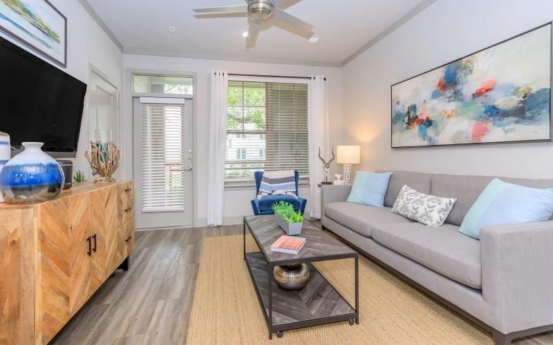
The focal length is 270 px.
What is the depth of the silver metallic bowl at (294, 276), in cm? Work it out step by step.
Edge pixels: (273, 276), (310, 276)
Real size ≈ 26.7 cm
Size in the image = 310 - 273 = 37 px
Depth = focal length × real size / size in the image = 270 × 26.7 / 37 = 194.8 cm
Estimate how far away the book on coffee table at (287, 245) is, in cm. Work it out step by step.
Edge pixels: (273, 242), (303, 246)
Real size ≈ 20.1 cm
Size in the image = √((303 - 273)² + (246 - 242)²) = 30 px
Depth = focal length × real size / size in the image = 270 × 20.1 / 30 = 180.9 cm
